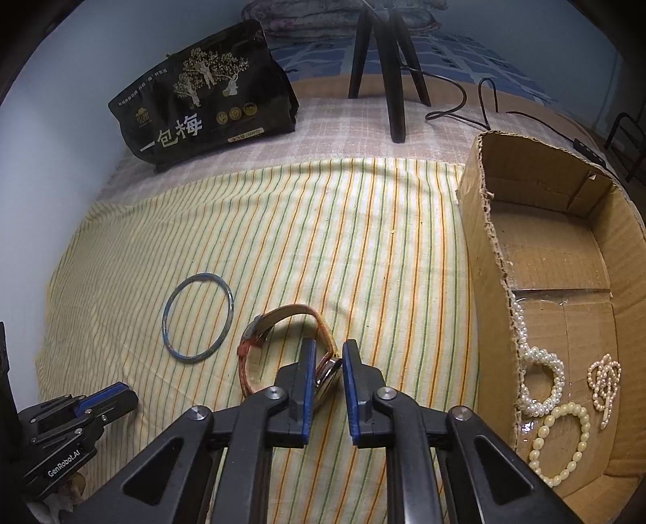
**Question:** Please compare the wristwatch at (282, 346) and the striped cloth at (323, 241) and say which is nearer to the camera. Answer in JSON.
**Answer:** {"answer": "wristwatch"}

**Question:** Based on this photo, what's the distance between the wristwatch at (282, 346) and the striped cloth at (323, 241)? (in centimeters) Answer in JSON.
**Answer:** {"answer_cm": 7.8}

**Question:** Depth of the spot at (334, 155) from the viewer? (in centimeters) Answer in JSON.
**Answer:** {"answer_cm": 21.7}

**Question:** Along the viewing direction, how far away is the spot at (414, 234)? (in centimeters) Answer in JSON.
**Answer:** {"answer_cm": 16.5}

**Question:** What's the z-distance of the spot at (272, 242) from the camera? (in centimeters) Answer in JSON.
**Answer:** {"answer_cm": 18.3}

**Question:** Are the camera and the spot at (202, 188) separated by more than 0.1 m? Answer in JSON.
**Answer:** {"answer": true}

